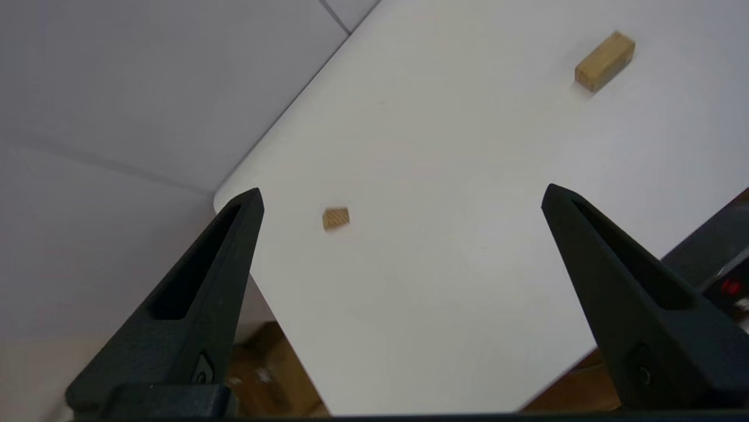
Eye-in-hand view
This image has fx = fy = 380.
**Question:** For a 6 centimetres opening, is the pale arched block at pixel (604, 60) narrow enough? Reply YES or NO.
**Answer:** YES

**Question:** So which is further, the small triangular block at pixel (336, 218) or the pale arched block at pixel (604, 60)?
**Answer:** small triangular block

